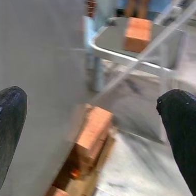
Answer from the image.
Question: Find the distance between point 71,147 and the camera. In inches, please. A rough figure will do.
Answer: approximately 30 inches

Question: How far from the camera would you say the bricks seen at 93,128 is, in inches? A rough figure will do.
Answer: approximately 33 inches

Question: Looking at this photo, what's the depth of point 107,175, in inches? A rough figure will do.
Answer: approximately 36 inches

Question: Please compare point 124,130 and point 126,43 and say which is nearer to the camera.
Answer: point 126,43

